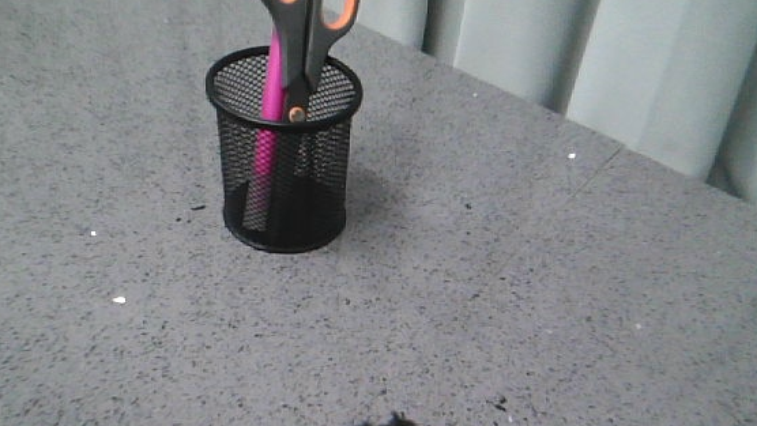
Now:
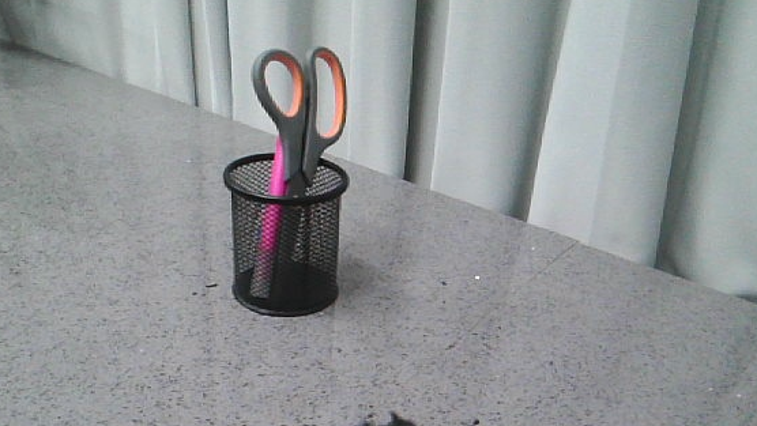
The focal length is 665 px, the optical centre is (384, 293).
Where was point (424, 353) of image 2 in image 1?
[444, 303]
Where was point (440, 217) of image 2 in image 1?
[464, 108]
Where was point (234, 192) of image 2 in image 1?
[220, 111]
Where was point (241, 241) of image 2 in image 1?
[231, 161]
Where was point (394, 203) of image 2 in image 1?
[410, 88]
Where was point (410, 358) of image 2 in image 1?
[429, 313]
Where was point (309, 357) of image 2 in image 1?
[313, 310]
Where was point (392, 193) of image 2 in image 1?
[409, 73]
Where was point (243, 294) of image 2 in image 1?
[235, 223]
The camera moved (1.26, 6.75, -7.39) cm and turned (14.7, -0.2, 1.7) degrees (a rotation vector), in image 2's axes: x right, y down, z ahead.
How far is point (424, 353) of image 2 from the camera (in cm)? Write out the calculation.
In image 1: (444, 303)
Lens distortion: small
Without the rotation = (444, 303) rotated by (-14.7, 0.2, -1.7) degrees = (452, 476)
Shift in y = 476 - 353 = 123 px
Pixels from centre = 476 - 293 = 183 px
Depth = (focal length * move down - pixels from centre * move ahead) / shift = (665 * 6.75 - 183 * (-7.39)) / 123 = (4488.75 - (-1352.37)) / 123 = 5841.12 / 123 = 47.5 cm
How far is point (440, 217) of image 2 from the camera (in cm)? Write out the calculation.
In image 1: (464, 108)
Lens distortion: small
Without the rotation = (464, 108) rotated by (-14.7, 0.2, -1.7) degrees = (461, 281)
Shift in y = 281 - 217 = 64 px
Pixels from centre = 281 - 293 = -12 px
Depth = (focal length * move down - pixels from centre * move ahead) / shift = (665 * 6.75 - (-12) * (-7.39)) / 64 = (4488.75 - 88.68) / 64 = 4400.07 / 64 = 68.8 cm
